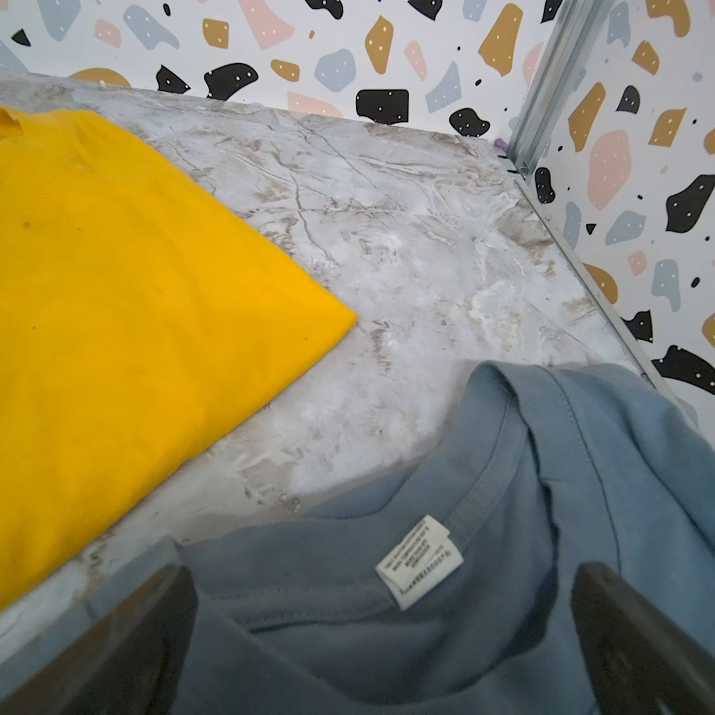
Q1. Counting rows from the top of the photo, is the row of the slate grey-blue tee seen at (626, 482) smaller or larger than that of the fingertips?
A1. The row number is smaller for the slate grey-blue tee seen at (626, 482).

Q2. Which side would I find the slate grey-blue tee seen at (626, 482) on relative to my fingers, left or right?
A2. I'm going with right.

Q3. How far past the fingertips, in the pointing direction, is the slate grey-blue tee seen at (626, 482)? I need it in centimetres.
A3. Close to 7.1 centimetres.

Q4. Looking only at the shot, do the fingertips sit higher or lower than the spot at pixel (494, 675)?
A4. In the shot, the fingertips appear higher than the spot at pixel (494, 675).

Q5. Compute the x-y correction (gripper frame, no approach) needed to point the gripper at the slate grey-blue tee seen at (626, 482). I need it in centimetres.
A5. It's 10.3 centimetres right and 3.6 centimetres down.

